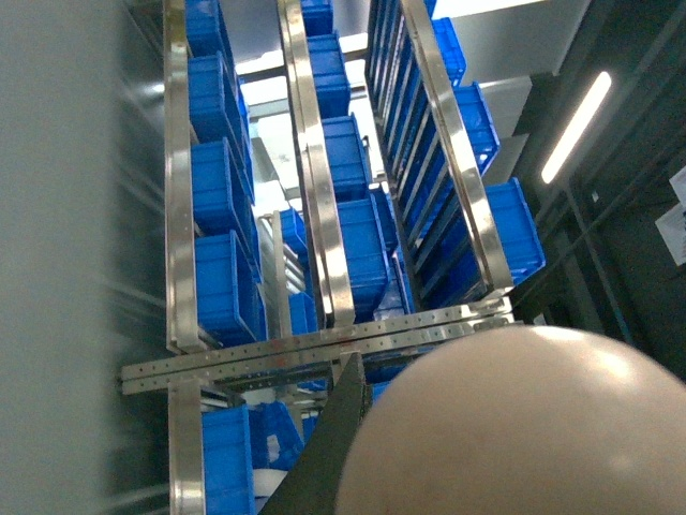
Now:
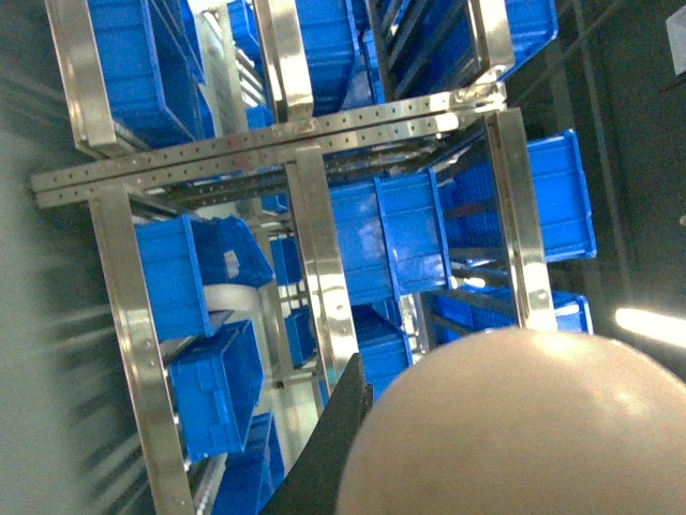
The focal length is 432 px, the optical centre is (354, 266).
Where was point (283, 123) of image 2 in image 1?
[329, 329]
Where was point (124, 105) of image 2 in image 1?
[208, 315]
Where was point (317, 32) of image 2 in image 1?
[359, 263]
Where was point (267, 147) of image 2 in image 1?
[315, 348]
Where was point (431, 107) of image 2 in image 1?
[450, 317]
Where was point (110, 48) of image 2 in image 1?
[204, 274]
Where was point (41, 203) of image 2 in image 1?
[125, 390]
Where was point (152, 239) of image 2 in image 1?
[215, 426]
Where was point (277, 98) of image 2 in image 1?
[327, 311]
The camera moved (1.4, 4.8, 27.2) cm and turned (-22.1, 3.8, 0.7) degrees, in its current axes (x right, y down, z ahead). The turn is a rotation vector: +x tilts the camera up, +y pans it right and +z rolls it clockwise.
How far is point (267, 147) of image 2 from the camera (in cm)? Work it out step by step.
Match in image 1: (315, 348)
Lens distortion: small
With the camera's turn undone = (315, 348) rotated by (22.1, -3.8, -0.7) degrees = (285, 180)
Disparity in y = 180 − 147 = 33 px
Pixels from centre = 180 − 266 = -86 px
Depth = (focal length × move down − pixels from centre × move ahead) / disparity = (432 × 4.8 − (-86) × 27.2) / 33 = (2073.6 − (-2339.2)) / 33 = 4412.8 / 33 = 133.7 cm
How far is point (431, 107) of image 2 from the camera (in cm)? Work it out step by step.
Match in image 1: (450, 317)
Lens distortion: small
With the camera's turn undone = (450, 317) rotated by (22.1, -3.8, -0.7) degrees = (422, 147)
Disparity in y = 147 − 107 = 40 px
Pixels from centre = 147 − 266 = -119 px
Depth = (focal length × move down − pixels from centre × move ahead) / disparity = (432 × 4.8 − (-119) × 27.2) / 40 = (2073.6 − (-3236.8)) / 40 = 5310.4 / 40 = 132.8 cm
